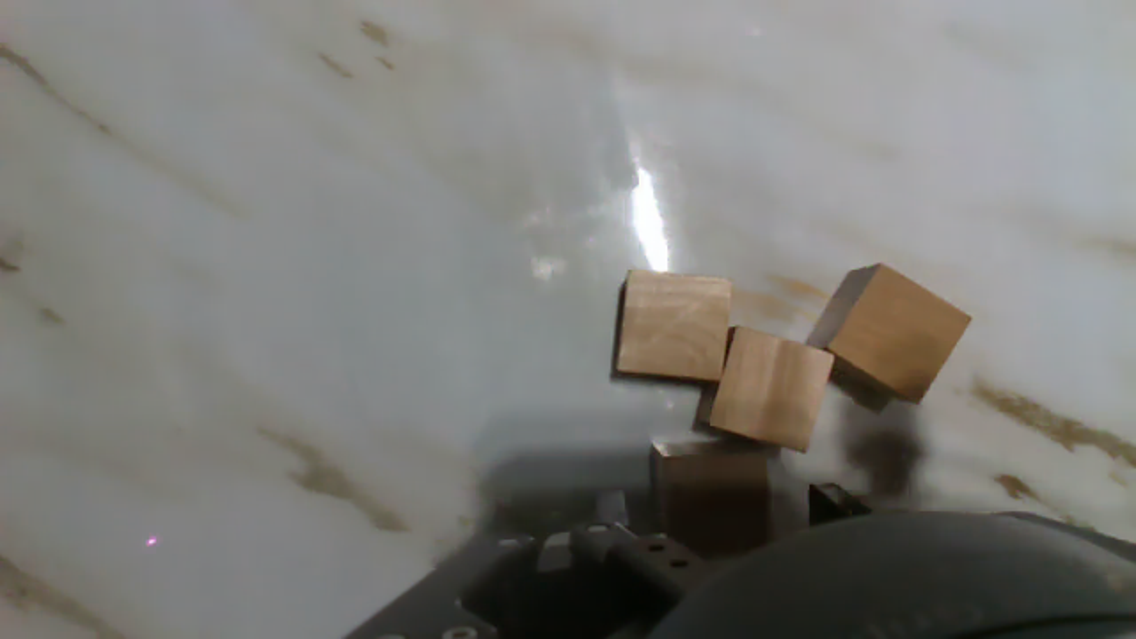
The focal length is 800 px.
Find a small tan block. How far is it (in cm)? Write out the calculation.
Pixel: (677, 304)
Opposite edges: (624, 321), (726, 330)
Size in the image = √((726 − 624)² + (330 − 321)²) = 102 px
Real size ≈ 2.7 cm
Distance from the camera = focal length × real size / size in the image = 800 × 2.7 / 102 = 21.2 cm
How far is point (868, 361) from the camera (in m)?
0.209
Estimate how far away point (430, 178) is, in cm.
24.1
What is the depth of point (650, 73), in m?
0.244
